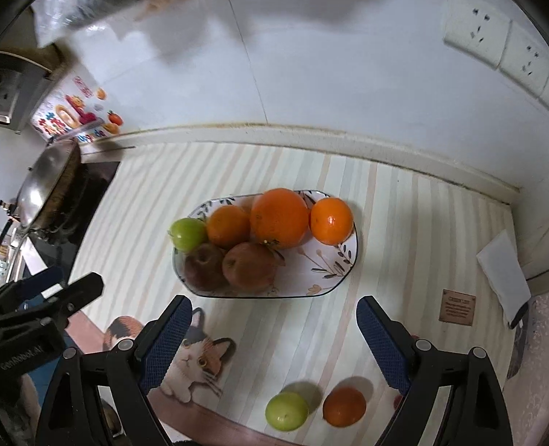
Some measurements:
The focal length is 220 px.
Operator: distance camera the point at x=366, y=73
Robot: Around 24cm
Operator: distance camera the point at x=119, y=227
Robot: Around 42cm
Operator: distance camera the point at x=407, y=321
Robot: Around 25cm
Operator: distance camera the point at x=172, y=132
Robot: Around 47cm
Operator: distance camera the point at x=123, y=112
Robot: Around 43cm
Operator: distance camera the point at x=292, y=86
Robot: Around 30cm
